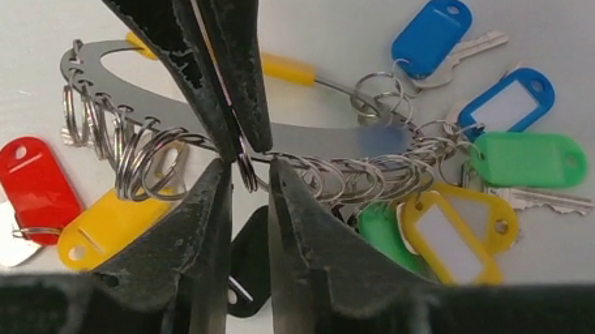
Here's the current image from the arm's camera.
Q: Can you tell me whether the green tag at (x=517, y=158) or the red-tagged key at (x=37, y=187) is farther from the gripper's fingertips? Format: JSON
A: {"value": "green tag"}
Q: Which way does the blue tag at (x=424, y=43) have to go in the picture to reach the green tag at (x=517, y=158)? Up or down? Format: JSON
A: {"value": "down"}
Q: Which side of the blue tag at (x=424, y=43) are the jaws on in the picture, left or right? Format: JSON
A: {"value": "left"}
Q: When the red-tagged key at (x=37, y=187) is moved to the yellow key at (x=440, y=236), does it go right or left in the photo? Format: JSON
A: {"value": "right"}
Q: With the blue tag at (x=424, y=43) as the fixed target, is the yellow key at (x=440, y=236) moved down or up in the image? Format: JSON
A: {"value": "up"}
